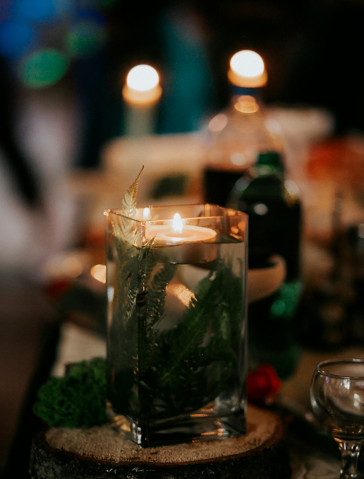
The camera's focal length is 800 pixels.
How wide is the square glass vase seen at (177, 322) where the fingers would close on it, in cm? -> 8.8 centimetres
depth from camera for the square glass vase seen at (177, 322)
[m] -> 0.511 metres
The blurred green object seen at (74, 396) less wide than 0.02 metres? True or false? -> False
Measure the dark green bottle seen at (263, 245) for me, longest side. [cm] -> 19.1 centimetres
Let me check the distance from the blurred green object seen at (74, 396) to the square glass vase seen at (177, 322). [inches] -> 3.8 inches
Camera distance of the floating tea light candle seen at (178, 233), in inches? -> 20.0 inches
